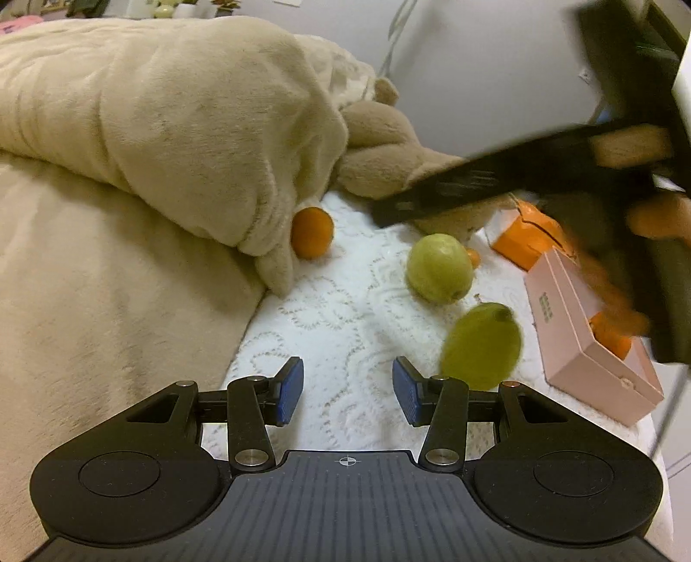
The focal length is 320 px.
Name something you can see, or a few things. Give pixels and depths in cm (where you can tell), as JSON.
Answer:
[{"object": "pale pink rectangular box", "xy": [575, 329], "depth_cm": 26.3}, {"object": "round orange citrus fruit", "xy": [312, 232], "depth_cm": 25.1}, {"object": "tan plush toy", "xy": [389, 143], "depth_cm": 34.0}, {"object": "rumpled beige plush blanket", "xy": [173, 130], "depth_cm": 12.9}, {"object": "small orange fruit", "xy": [474, 257]}]

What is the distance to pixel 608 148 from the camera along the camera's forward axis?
0.081 m

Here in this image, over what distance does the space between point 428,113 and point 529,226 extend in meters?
1.519

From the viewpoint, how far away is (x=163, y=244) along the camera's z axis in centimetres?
17.2

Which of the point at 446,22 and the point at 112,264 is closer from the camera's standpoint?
the point at 112,264

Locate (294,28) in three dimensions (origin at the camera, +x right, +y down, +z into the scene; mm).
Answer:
(-295, -1460, 1386)

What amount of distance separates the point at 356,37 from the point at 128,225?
1822 millimetres

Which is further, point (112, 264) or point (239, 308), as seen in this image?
point (239, 308)

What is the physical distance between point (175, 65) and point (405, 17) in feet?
5.258

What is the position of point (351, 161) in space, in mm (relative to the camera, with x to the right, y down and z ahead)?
(6, -140, 344)

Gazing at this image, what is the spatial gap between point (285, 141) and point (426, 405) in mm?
157

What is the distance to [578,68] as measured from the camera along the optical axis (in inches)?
47.53

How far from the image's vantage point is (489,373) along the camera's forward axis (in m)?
0.194

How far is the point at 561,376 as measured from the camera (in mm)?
260

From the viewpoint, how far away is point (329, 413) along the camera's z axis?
0.174 meters

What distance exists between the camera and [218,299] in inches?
7.42

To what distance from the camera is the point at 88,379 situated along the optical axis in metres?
0.104

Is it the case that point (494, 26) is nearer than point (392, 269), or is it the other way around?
point (392, 269)
